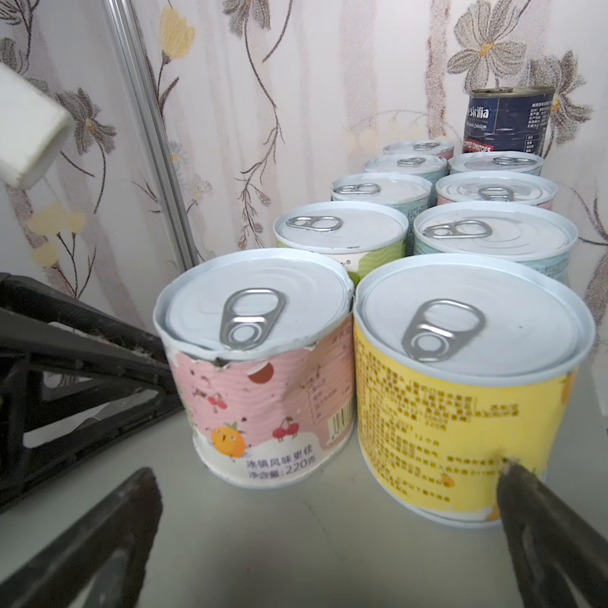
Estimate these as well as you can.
1. Distance of the yellow can at pixel (476,336) from the lens? I need it in metres.
It's 0.104 metres away.
2. wondering how long the yellow can at pixel (476,336) is
I need it in metres.
It comes to about 0.096 metres.
3. How far is the tall dark can at pixel (506,121) from where the picture was taken? I need it in metres.
I'd estimate 0.306 metres.
